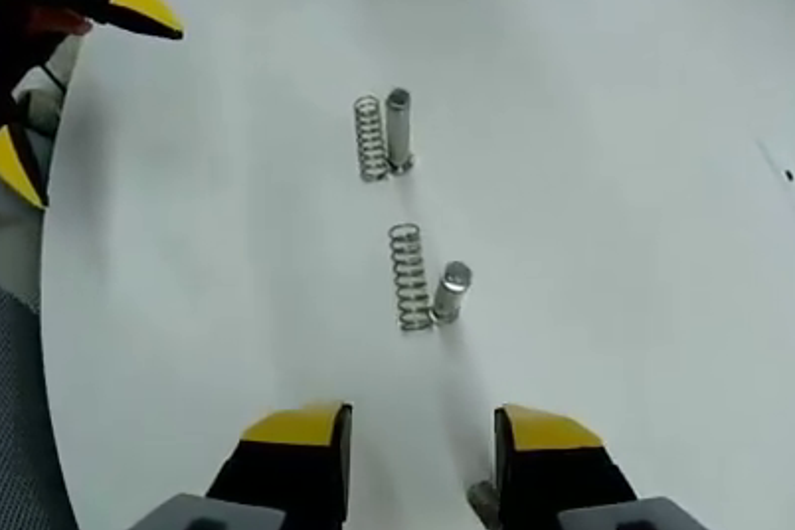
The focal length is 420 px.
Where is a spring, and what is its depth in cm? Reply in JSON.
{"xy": [404, 238], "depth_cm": 22.1}
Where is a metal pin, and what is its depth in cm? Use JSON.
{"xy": [400, 99], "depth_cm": 18.8}
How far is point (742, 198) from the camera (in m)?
0.240
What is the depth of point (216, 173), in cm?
23.5
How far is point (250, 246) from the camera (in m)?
0.217
